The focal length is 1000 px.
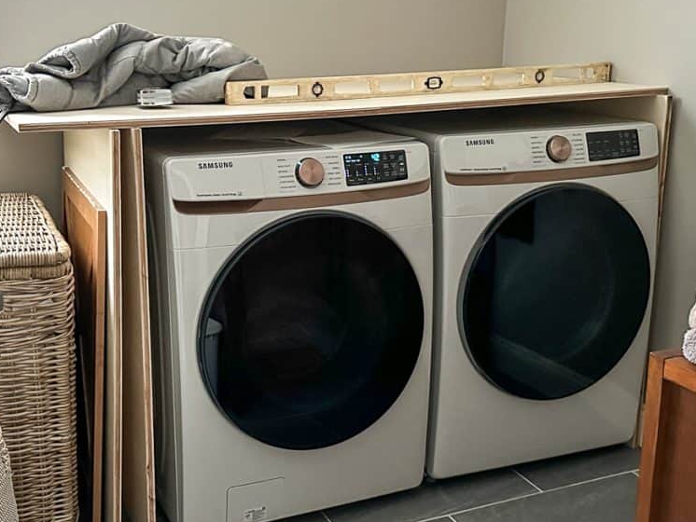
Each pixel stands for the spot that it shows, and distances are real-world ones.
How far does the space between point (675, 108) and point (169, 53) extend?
120 cm

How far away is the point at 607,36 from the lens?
2.60 meters

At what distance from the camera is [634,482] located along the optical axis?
7.89 feet

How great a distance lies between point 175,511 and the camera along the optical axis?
83.0 inches

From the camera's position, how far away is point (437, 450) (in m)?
2.32

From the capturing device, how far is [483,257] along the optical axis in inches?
87.6

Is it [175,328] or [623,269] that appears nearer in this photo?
[175,328]

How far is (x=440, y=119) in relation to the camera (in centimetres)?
249

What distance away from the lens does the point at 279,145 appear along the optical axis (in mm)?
2091

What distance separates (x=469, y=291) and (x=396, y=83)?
1.70ft

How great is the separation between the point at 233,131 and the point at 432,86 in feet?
1.60

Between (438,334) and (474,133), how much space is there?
0.46 m

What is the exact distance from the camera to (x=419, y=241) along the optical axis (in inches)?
84.7

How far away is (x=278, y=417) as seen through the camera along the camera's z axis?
81.7 inches

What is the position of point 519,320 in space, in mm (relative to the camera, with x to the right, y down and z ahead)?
(392, 136, 2292)

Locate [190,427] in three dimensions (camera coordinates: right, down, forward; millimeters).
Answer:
(-320, 339, 2012)

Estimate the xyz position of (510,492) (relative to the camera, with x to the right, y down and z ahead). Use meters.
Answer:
(0.39, 0.55, 2.36)

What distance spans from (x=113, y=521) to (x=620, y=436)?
129cm

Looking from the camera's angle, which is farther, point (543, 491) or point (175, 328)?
point (543, 491)

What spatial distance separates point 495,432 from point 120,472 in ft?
2.92

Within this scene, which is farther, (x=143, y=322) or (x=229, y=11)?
(x=229, y=11)
